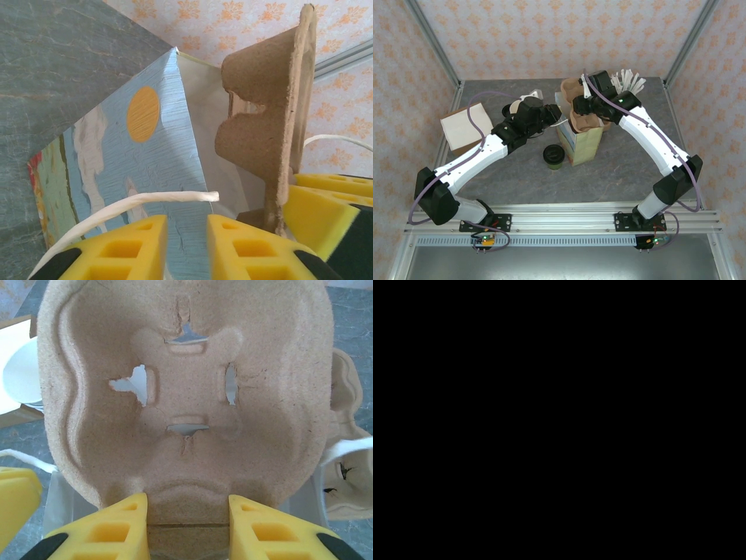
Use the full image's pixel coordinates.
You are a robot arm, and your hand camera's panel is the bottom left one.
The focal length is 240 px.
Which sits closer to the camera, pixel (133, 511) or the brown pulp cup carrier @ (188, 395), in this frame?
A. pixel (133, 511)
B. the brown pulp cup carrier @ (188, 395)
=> A. pixel (133, 511)
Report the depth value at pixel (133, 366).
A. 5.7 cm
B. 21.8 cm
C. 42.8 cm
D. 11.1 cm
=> D. 11.1 cm
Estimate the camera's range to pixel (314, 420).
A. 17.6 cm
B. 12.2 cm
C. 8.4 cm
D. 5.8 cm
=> C. 8.4 cm
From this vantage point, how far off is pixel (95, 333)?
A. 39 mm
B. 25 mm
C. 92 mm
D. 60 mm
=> C. 92 mm
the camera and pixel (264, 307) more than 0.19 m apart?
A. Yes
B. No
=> B. No
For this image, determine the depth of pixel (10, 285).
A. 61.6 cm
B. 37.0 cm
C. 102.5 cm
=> A. 61.6 cm
